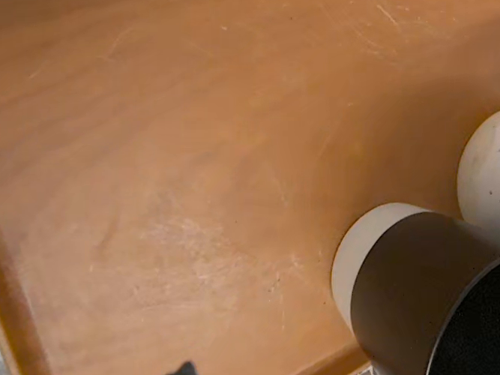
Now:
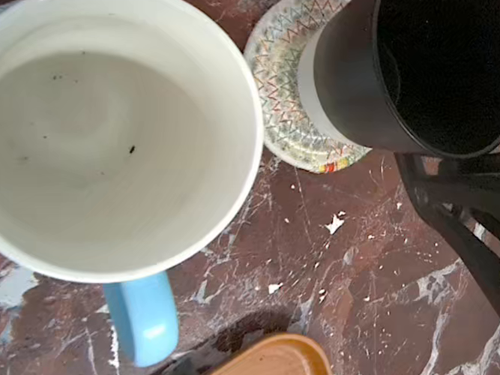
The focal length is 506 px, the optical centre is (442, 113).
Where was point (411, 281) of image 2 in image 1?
out of view
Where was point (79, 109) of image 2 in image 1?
out of view
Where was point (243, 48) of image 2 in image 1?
out of view
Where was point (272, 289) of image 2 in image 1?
out of view
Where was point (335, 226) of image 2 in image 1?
out of view
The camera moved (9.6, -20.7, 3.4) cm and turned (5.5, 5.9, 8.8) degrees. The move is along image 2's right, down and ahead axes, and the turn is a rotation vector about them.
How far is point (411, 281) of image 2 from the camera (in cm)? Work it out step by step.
Same point in image 1: out of view, so can't triangulate
Estimated depth ≈ 36.3 cm
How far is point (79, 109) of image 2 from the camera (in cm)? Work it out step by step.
Same point in image 1: out of view, so can't triangulate
Estimated depth ≈ 22.9 cm
